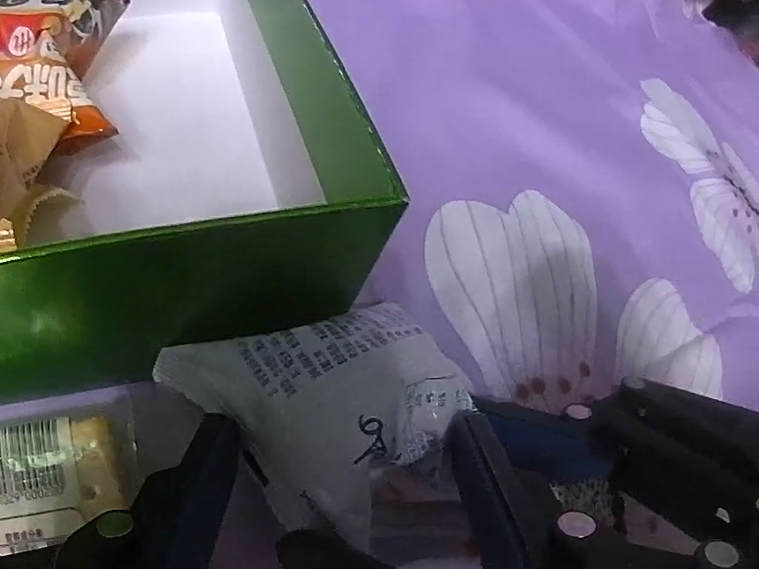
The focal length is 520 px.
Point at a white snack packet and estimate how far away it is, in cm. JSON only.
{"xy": [345, 407], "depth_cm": 10.9}
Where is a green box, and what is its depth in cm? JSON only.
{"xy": [44, 324], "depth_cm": 9.3}
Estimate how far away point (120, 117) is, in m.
0.185
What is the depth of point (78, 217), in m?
0.158
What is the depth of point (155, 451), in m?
0.127
